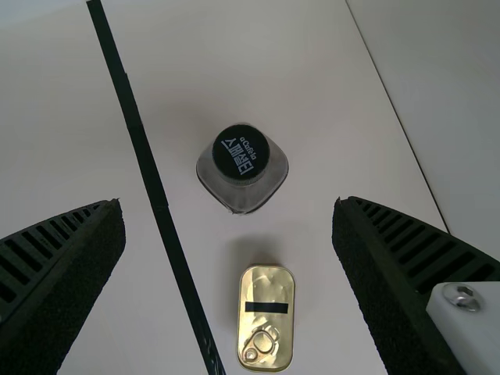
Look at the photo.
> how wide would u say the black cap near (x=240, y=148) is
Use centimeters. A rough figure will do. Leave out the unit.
4
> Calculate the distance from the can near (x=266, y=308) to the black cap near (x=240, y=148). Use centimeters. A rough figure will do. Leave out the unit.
18
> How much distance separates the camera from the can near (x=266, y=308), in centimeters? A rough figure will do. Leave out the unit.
31
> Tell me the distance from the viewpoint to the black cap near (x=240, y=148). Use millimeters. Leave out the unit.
205
